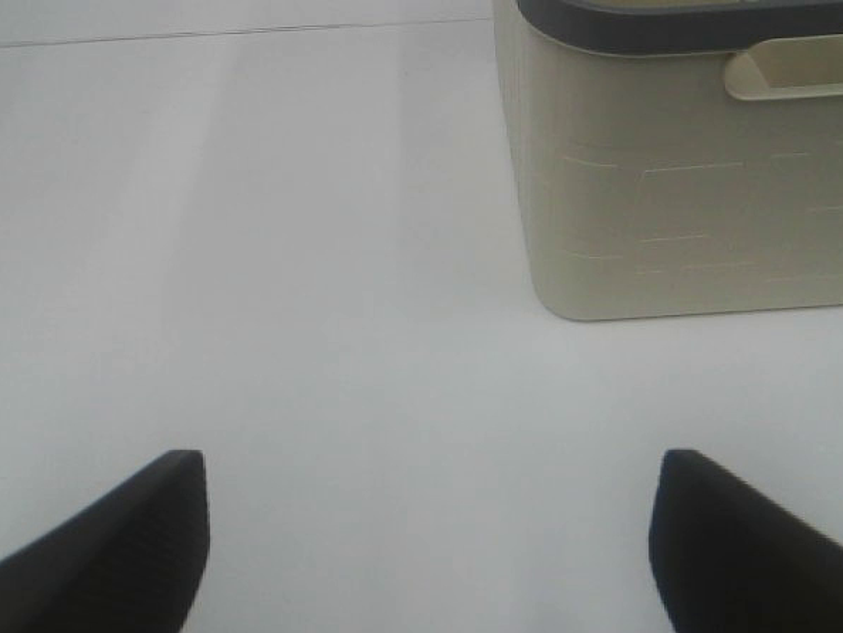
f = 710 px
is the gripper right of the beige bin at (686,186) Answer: no
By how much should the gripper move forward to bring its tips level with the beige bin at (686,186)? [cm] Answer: 23.2
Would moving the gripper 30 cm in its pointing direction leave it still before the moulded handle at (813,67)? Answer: no
